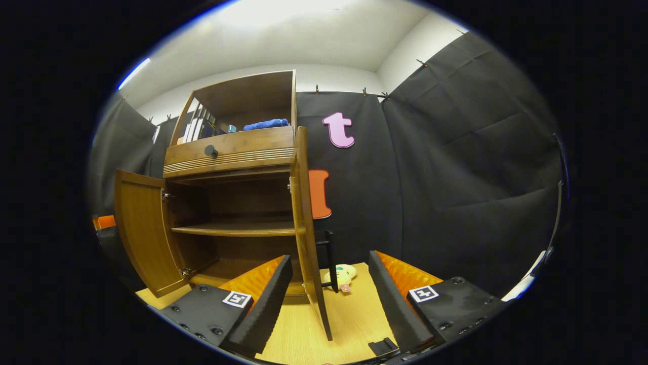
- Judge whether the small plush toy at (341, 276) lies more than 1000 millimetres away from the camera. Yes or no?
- No.
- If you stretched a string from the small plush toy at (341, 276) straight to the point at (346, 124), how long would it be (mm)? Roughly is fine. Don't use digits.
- One thousand one hundred three millimetres.
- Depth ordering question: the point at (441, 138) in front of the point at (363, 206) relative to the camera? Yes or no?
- Yes.
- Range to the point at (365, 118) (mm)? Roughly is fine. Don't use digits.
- One thousand one hundred fifty-six millimetres.
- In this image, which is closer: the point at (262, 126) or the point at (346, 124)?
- The point at (262, 126).
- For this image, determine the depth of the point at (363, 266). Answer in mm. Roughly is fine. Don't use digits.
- Eight hundred eighty-eight millimetres.
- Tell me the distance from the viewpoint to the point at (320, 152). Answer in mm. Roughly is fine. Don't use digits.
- One thousand sixty-one millimetres.
